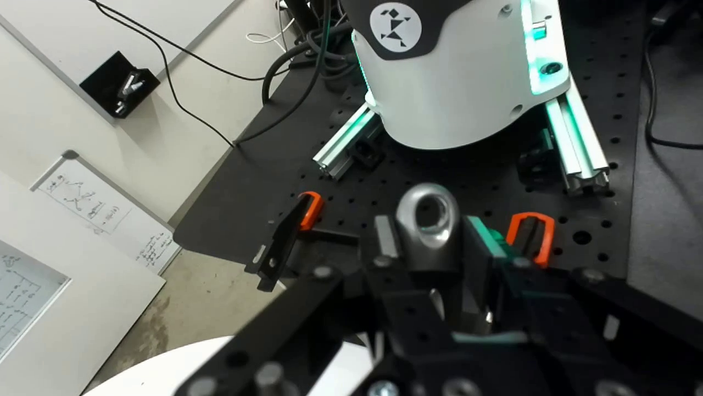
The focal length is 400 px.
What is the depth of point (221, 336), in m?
1.359
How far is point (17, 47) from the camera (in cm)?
120.0
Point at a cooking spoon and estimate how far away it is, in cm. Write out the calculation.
Position in the image: (434, 259)
Edge pixels: (428, 182), (428, 271)
Size in the image = 271 - 182 = 89 px
True size ≈ 3.7 cm
Depth = focal length × true size / size in the image = 400 × 3.7 / 89 = 16.6 cm
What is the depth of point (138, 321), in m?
1.567
